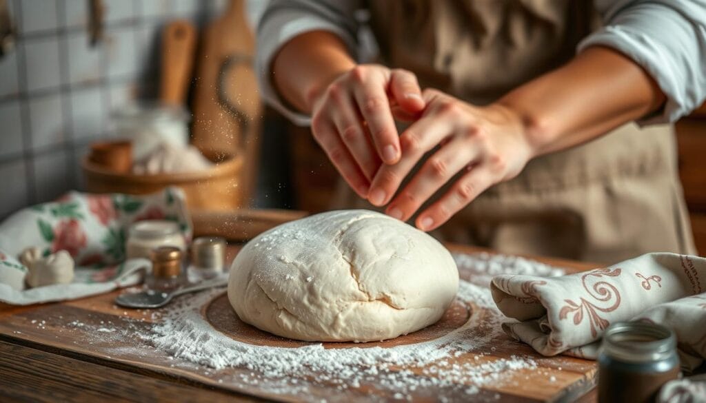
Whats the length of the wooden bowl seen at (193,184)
Approximately 0.8ft.
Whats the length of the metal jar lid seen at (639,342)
Approximately 0.2ft.
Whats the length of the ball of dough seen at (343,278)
Approximately 0.8ft.
